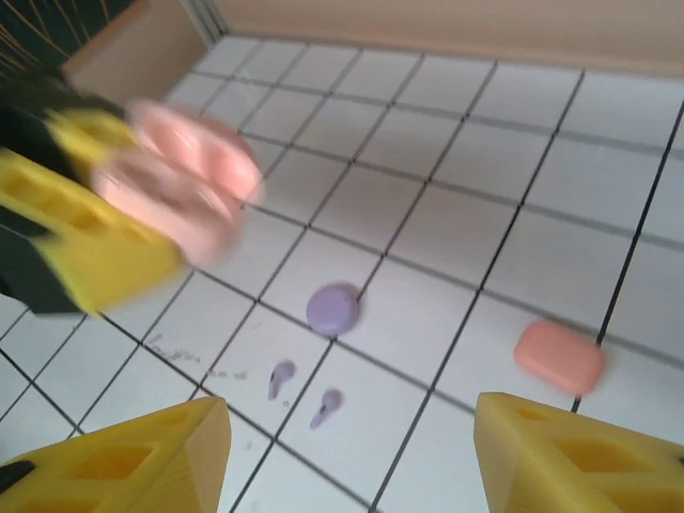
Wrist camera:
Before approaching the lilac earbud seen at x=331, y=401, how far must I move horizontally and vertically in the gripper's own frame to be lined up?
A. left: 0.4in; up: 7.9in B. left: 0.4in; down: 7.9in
B. left: 0.4in; down: 7.9in
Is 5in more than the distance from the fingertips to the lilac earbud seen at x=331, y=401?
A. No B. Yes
A. No
